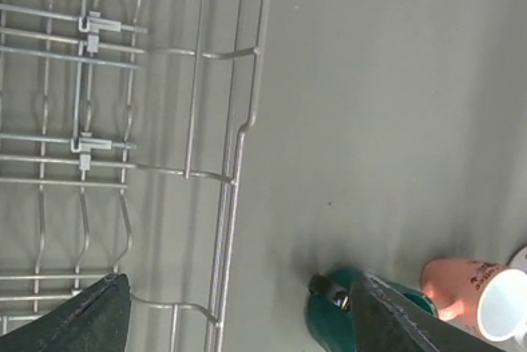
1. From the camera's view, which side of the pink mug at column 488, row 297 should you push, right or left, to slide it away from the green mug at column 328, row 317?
Left.
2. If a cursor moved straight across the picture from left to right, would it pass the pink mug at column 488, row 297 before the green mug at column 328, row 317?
No.
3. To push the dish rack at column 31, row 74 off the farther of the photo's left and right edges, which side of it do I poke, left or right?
Left.
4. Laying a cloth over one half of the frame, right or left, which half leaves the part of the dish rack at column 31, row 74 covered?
Left.
